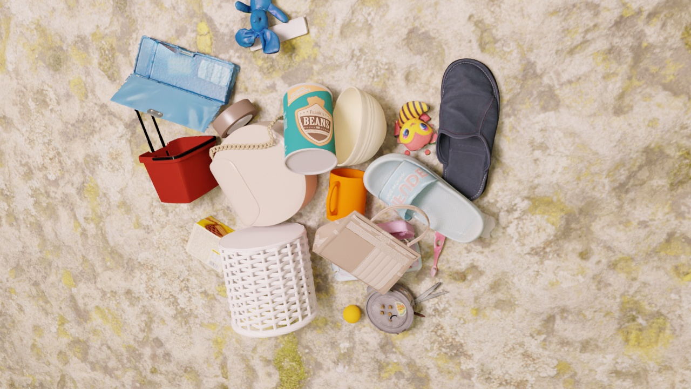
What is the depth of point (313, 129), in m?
0.90
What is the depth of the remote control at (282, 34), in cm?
99.5
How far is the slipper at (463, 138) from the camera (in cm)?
89.7
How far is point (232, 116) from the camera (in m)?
1.01
